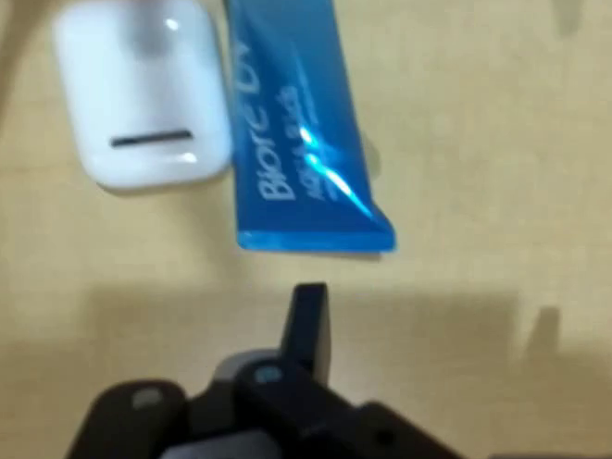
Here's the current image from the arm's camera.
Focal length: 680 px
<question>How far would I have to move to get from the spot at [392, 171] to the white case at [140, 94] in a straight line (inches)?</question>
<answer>3.3 inches</answer>
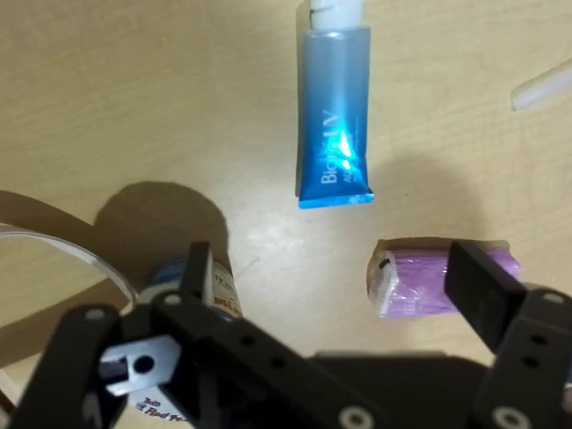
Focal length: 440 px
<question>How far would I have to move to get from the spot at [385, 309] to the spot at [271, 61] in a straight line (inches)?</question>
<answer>8.7 inches</answer>
